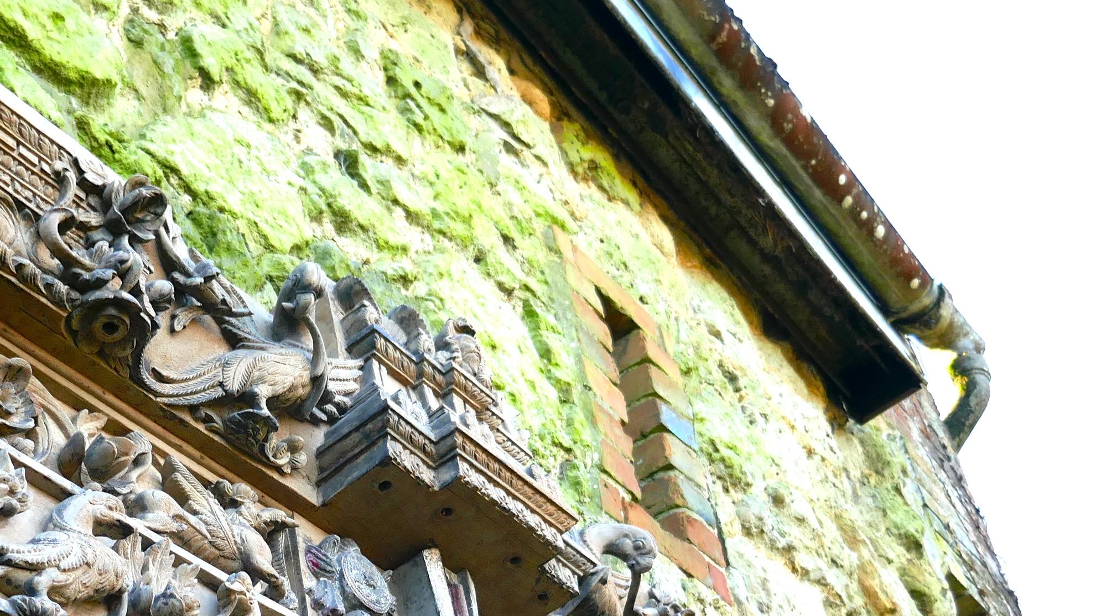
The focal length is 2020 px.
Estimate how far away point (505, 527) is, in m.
1.783
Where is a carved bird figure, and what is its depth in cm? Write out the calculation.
Position in the image: (272, 362)
Edges: (171, 405), (337, 334)
Apparent size = √((337 − 171)² + (405 − 334)²) = 181 px
Physical size ≈ 15.2 cm
Depth = focal length × physical size ÷ apparent size = 2020 × 15.2 ÷ 181 = 169.6 cm
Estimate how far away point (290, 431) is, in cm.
170.9
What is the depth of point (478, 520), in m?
1.764
